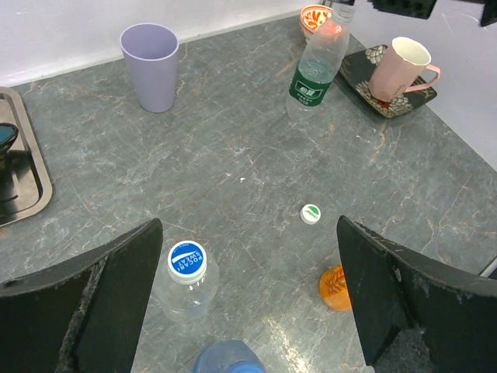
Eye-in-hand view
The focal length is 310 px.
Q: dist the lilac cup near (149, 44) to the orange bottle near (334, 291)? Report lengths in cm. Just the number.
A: 47.9
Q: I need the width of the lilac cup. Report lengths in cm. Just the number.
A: 7.7
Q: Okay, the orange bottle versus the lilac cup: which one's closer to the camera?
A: orange bottle
